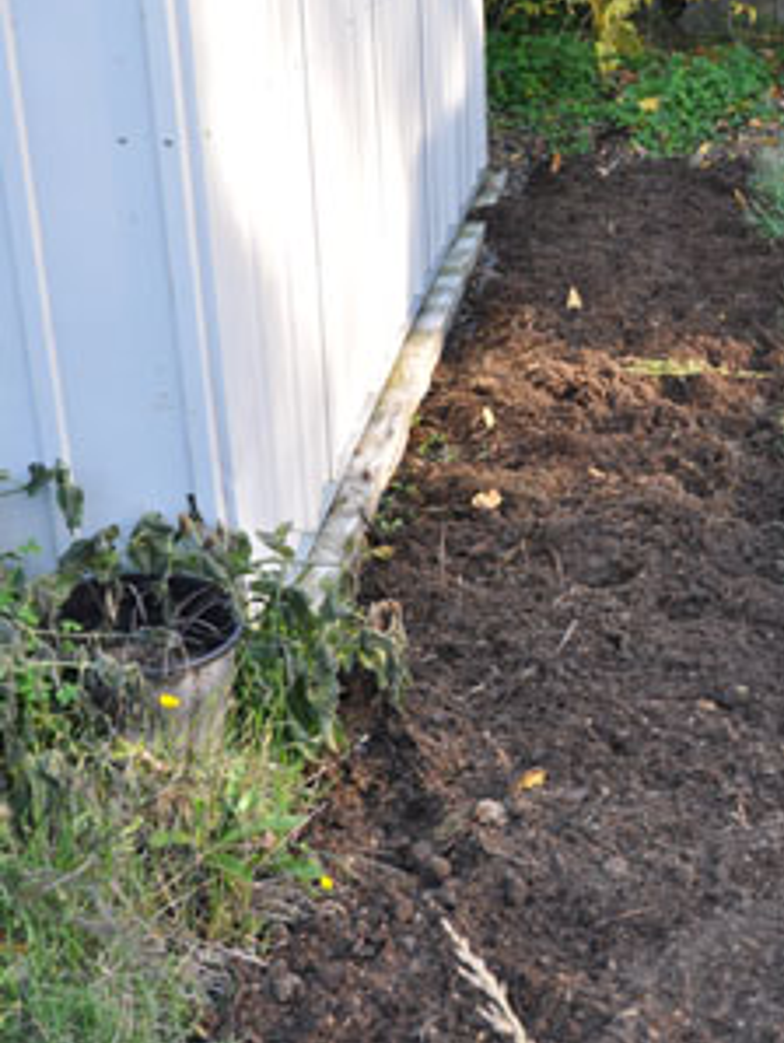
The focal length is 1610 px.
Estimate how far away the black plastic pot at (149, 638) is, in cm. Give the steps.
Edge pixels: (61, 617), (239, 617)
Actual span ~ 26.7 cm
Span in pixels = 239 - 61 = 178 px
Distance = focal length * actual span / span in pixels = 1610 * 26.7 / 178 = 241.5 cm
